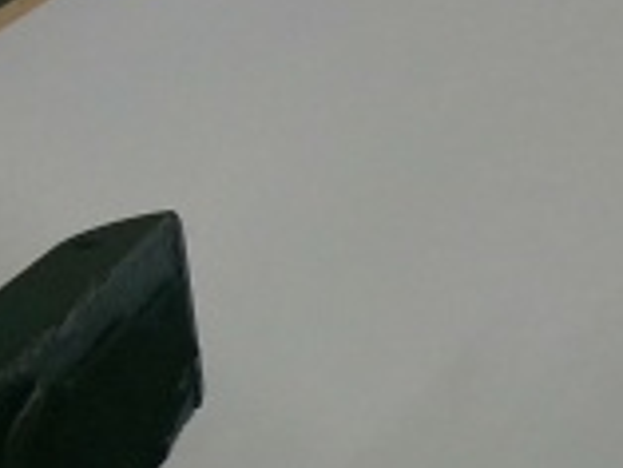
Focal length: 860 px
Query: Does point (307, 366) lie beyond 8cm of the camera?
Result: yes
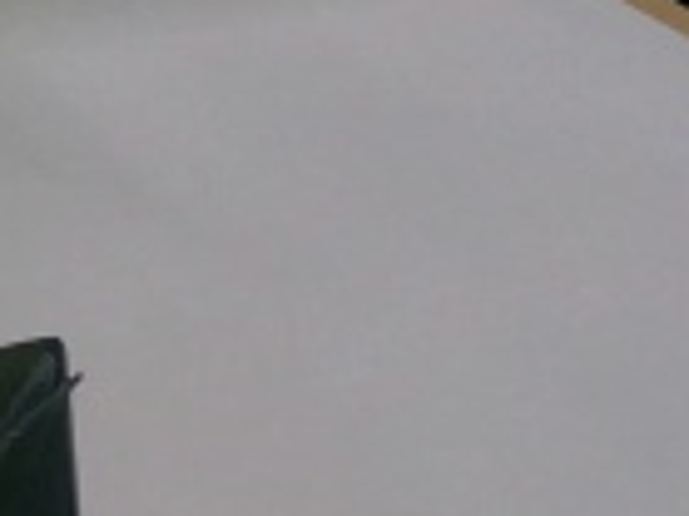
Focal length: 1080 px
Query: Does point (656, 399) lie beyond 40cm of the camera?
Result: no
